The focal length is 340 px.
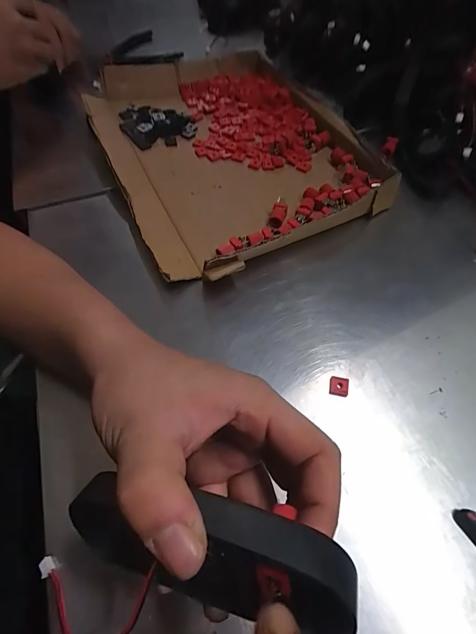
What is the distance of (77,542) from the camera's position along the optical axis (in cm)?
27.2

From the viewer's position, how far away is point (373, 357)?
51.0cm

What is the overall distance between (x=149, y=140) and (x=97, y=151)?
25.7 centimetres

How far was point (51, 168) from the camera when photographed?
0.642 meters

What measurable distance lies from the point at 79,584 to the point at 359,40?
0.655 meters

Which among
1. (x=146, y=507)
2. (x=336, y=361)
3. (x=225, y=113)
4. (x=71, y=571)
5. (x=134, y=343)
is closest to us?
(x=146, y=507)

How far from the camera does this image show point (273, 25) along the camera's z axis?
0.597 meters

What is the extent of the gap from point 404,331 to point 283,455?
401mm

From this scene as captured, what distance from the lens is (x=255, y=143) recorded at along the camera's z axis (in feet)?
1.347

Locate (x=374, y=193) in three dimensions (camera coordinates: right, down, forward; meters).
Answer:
(0.131, -0.119, 0.324)

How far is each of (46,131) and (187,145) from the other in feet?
1.039

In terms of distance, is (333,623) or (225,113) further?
(225,113)

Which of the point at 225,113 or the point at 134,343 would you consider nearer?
the point at 134,343

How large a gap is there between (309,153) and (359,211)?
12.8 cm

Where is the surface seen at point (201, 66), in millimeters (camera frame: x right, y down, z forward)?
(-52, -353, 477)

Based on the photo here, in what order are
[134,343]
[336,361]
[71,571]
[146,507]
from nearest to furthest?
[146,507], [134,343], [71,571], [336,361]

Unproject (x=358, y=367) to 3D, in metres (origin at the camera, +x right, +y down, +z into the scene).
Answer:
(0.185, 0.078, 0.520)

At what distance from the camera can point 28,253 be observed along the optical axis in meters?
0.254

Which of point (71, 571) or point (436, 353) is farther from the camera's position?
point (436, 353)

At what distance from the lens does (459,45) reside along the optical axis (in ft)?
1.403

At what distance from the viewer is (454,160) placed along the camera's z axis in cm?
36.1

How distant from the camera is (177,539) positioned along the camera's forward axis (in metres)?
0.105

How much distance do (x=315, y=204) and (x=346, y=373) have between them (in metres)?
0.286
